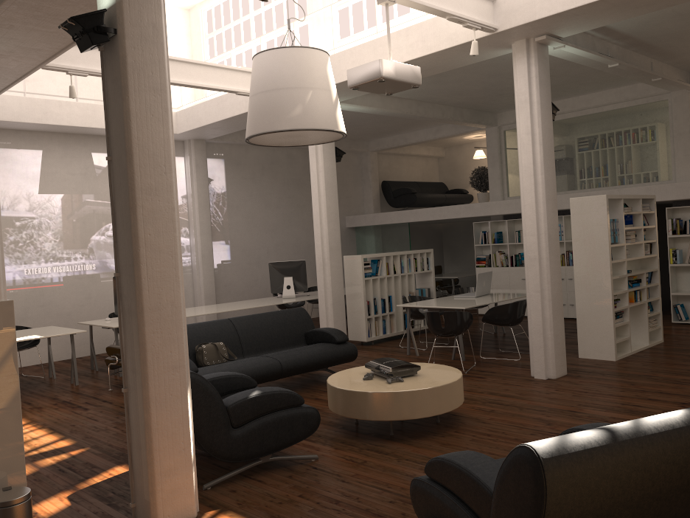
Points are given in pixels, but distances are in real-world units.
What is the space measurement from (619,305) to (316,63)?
6569mm

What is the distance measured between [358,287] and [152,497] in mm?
8668

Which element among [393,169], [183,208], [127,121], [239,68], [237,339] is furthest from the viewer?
[393,169]

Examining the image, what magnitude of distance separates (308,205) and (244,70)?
25.6ft

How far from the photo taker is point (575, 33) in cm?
939

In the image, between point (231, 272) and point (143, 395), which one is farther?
point (231, 272)

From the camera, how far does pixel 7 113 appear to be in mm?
12833

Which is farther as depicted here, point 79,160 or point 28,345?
point 79,160

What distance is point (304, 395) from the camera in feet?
31.6

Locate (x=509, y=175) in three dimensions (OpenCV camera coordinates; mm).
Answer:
(4376, -2204, 17320)

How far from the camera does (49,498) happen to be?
613 centimetres

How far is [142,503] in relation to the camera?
531 centimetres

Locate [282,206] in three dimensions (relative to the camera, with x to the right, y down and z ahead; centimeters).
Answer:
(-178, -149, 1872)

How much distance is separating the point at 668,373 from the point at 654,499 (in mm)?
6665

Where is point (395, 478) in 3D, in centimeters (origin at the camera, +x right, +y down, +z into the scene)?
(47, 203, 607)

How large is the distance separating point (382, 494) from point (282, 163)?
1405 centimetres

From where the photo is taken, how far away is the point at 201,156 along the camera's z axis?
16.5m

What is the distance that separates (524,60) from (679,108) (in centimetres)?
642

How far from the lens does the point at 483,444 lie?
22.6 ft

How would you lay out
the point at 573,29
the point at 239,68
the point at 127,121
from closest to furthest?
the point at 127,121 → the point at 573,29 → the point at 239,68

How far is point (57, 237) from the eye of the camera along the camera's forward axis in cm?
1438

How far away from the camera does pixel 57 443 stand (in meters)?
7.92

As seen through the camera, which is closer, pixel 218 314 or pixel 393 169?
pixel 218 314
